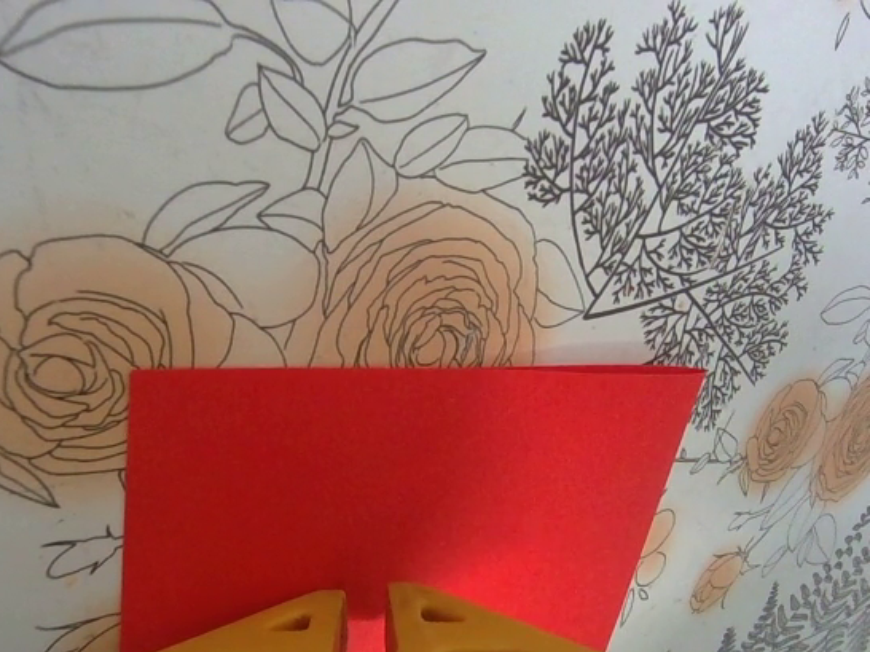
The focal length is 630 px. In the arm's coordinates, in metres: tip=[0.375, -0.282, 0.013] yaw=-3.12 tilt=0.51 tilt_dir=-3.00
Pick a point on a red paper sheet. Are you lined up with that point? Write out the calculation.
Red paper sheet: at (496, 487)
Where the gripper would land: (363, 613)
Gap right in the picture ≈ 0.023 m
Gap up in the picture ≈ 0.015 m
Picture right, in the arm's axes = (cos(yaw), sin(yaw)) = (cos(-3.12), sin(-3.12)) = (-1.000, -0.022)
Picture up, in the arm's axes = (-sin(yaw), cos(yaw)) = (0.022, -1.000)
Move = gap right * picture right + gap up * picture up = 0.023 * (-1.000, -0.022) + 0.015 * (0.022, -1.000) = (-0.023, -0.016) m
Target = tip + move = (0.375, -0.282) + (-0.023, -0.016) = (0.352, -0.298) m
Length of the move = sqrt((-0.023)^2 + (-0.016)^2) = 0.028 m
Lined up (within 0.02 m)? 0.028 >= 0.02, so no
